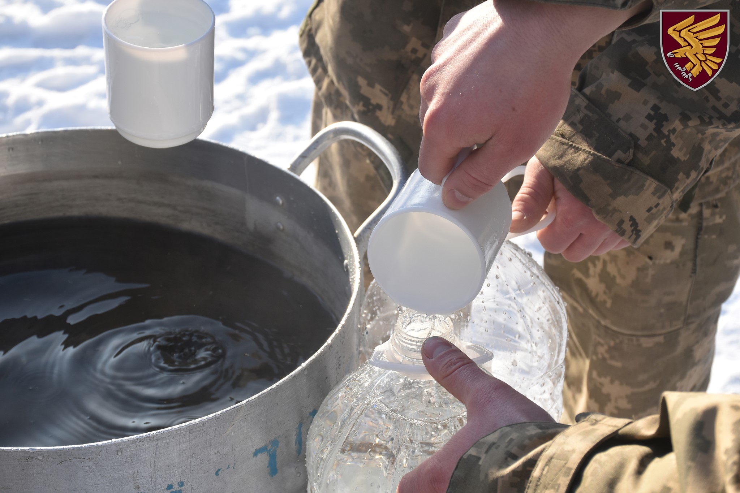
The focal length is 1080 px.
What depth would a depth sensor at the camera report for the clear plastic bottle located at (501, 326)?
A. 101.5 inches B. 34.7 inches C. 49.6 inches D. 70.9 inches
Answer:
B.
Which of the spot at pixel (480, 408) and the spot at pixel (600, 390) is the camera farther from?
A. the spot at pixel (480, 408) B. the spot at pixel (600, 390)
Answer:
B.
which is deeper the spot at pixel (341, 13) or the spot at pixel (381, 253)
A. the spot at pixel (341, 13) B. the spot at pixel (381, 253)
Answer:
A.
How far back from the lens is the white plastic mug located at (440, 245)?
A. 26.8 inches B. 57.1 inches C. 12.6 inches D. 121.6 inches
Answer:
A.
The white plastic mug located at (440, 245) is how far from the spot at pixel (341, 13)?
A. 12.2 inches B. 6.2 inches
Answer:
A.
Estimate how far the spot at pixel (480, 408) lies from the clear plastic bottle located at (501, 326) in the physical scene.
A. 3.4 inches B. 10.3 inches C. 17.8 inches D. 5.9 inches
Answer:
B.
